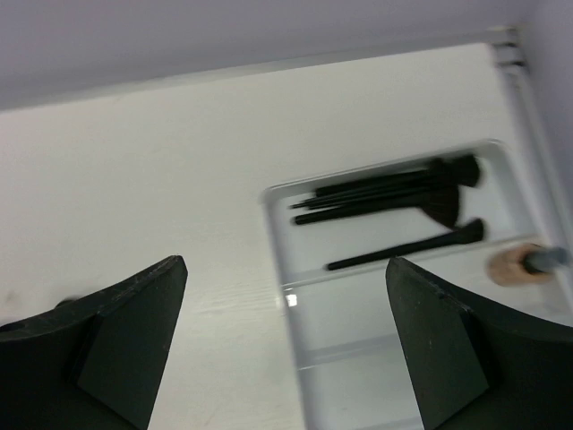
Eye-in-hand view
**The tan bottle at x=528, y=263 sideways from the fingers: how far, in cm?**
21.2 centimetres to the right.

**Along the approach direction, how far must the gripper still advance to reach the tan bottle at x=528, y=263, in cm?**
About 8.6 centimetres along the axis.

